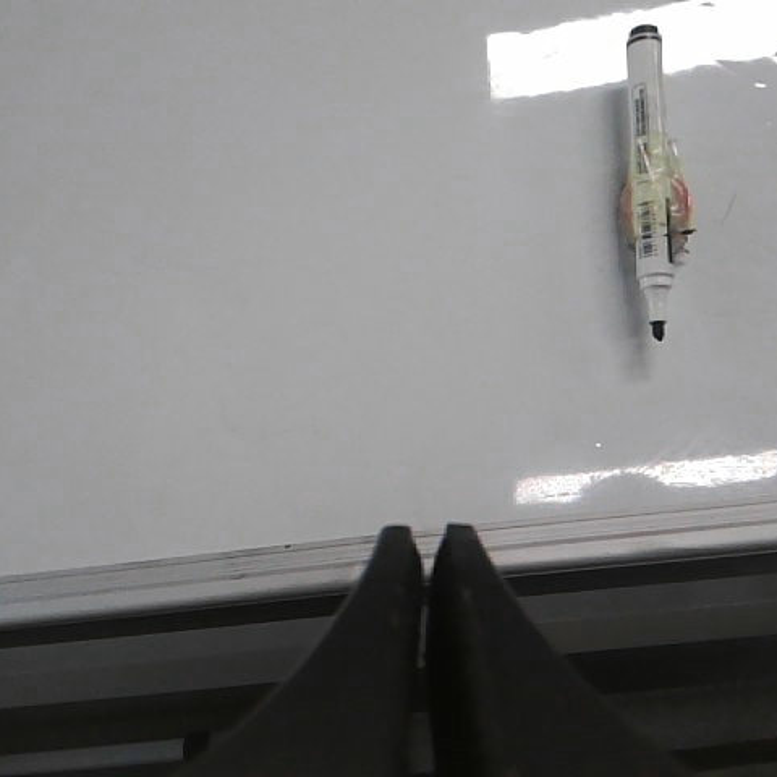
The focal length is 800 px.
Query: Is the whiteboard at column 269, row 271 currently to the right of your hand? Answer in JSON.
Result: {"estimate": false}
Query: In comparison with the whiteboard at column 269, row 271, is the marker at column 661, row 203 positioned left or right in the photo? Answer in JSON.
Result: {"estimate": "right"}
